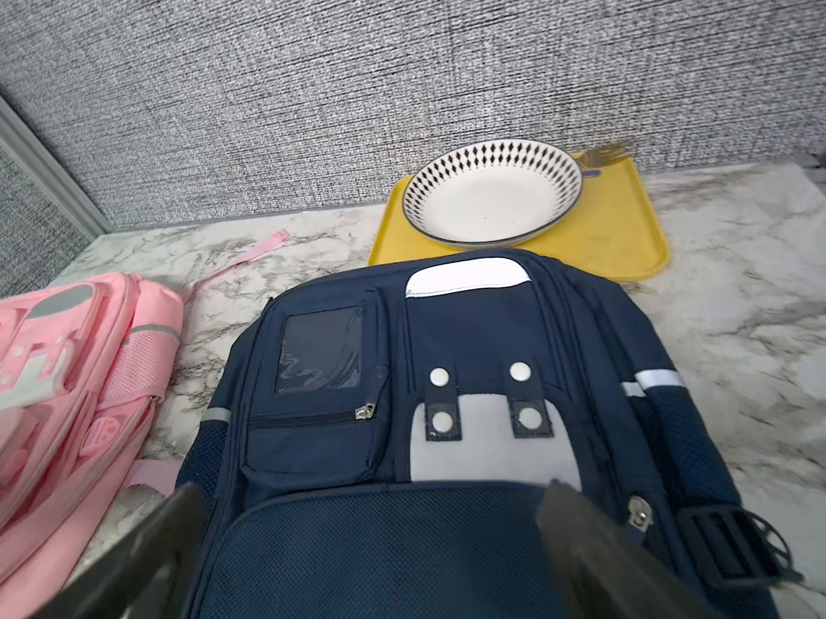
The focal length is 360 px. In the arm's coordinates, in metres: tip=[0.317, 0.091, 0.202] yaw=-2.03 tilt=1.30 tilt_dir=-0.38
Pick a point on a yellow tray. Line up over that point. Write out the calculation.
Yellow tray: at (613, 236)
Spot straight below the gripper: (448, 617)
Gap right in the picture ≈ 0.211 m
Gap up in the picture ≈ 0.289 m
Picture right, in the arm's axes = (cos(yaw), sin(yaw)) = (cos(-2.03), sin(-2.03)) = (-0.443, -0.896)
Picture up, in the arm's axes = (-sin(yaw), cos(yaw)) = (0.896, -0.443)
Move = gap right × picture right + gap up × picture up = 0.211 × (-0.443, -0.896) + 0.289 × (0.896, -0.443) = (0.165, -0.317) m
Goal = tip + move = (0.317, 0.091) + (0.165, -0.317) = (0.482, -0.226) m
Distance to move = √(0.165² + (-0.317)²) = 0.357 m
Lined up to begin with (within 0.02 m)? 0.357 ≥ 0.02, so no
